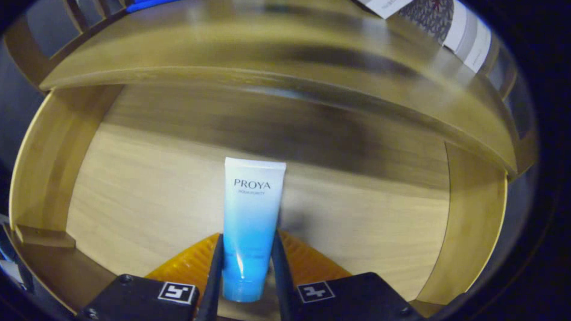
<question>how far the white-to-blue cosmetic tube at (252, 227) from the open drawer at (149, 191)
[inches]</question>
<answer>I get 4.7 in.</answer>
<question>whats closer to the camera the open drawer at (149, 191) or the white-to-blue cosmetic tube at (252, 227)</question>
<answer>The white-to-blue cosmetic tube is closest.</answer>
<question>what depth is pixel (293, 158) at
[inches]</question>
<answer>About 7.5 in.</answer>
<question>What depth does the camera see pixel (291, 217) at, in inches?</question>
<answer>It's about 6.7 in away.</answer>
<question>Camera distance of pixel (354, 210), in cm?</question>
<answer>Around 18.0 cm.</answer>
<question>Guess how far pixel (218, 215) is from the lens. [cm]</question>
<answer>I'd say 16.2 cm.</answer>
